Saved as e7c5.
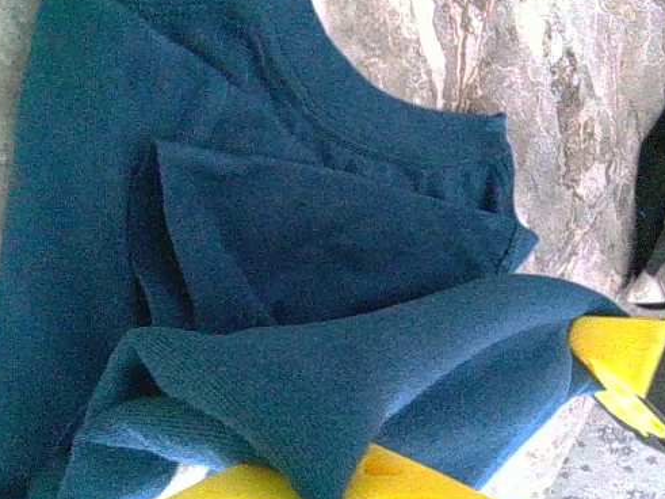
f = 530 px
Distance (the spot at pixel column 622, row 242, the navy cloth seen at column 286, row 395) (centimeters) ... 52.4
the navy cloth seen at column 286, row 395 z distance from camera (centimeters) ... 8.6
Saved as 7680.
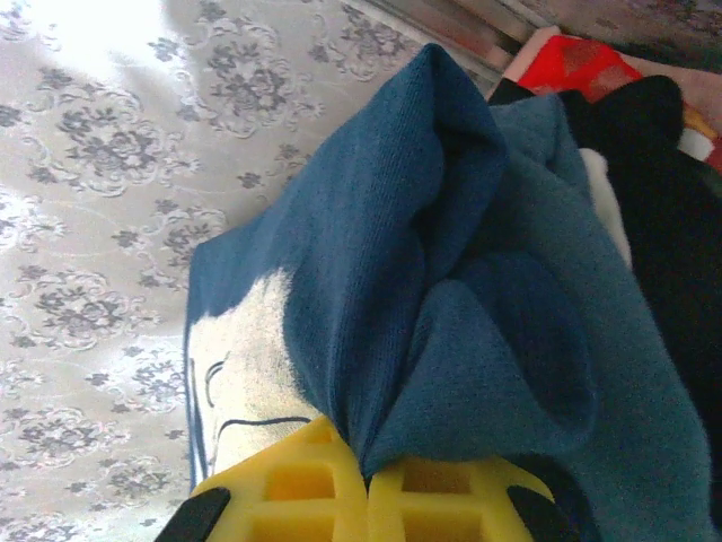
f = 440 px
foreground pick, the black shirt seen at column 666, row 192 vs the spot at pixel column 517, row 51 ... black shirt seen at column 666, row 192
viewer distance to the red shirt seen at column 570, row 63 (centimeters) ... 20.3
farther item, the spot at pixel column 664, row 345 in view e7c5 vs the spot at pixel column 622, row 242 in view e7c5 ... spot at pixel column 622, row 242 in view e7c5
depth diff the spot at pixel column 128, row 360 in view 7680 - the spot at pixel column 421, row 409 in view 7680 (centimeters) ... 25.1
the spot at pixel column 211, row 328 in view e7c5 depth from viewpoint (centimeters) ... 17.9
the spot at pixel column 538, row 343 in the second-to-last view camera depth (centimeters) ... 21.0
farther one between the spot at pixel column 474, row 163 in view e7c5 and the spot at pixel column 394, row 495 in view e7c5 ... spot at pixel column 474, row 163 in view e7c5
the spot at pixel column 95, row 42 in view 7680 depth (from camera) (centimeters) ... 22.1
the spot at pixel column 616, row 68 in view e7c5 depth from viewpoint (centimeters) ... 36.8
